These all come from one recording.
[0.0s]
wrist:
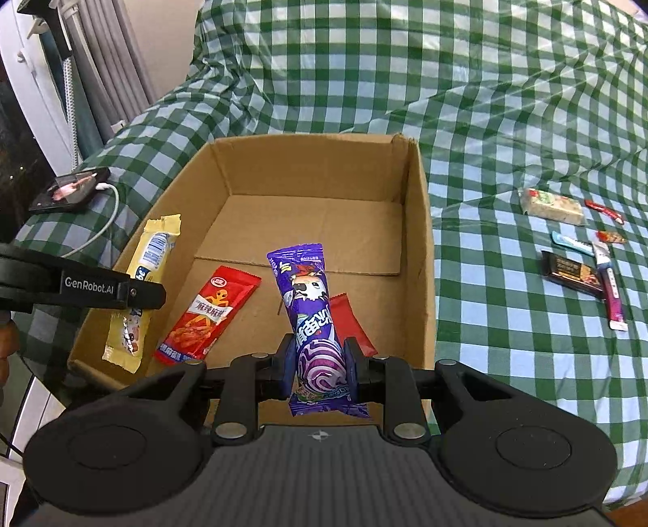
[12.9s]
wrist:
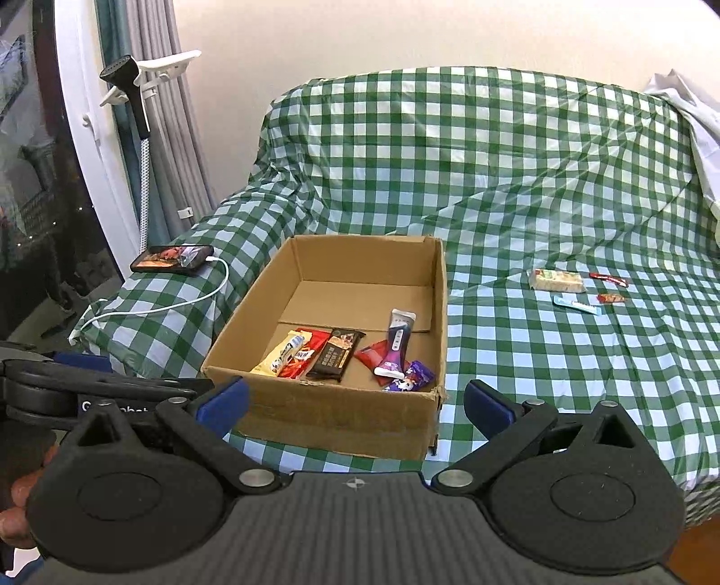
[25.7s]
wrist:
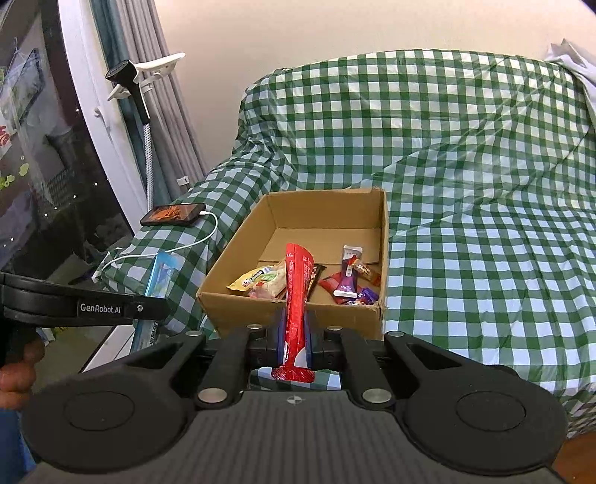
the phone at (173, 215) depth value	23 in
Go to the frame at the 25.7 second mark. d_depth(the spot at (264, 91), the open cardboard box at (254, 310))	17 in
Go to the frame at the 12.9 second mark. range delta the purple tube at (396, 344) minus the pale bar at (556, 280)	-5 in
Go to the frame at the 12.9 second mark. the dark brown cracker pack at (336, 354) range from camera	19 in
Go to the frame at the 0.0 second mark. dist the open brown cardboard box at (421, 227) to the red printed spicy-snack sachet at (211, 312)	9 in
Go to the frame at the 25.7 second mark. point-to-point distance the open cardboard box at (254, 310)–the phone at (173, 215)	13 in
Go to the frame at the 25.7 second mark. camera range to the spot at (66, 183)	43 in
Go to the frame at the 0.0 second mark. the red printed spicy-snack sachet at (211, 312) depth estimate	12 in
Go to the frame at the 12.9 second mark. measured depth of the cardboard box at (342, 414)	14 in
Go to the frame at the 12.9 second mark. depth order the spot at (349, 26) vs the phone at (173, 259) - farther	the spot at (349, 26)
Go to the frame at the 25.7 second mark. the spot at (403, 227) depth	26 in
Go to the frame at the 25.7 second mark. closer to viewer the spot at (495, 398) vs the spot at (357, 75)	the spot at (495, 398)
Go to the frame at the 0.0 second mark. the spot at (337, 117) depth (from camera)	22 in
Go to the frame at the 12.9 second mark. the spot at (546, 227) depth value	27 in
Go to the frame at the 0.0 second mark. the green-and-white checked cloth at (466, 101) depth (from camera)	17 in
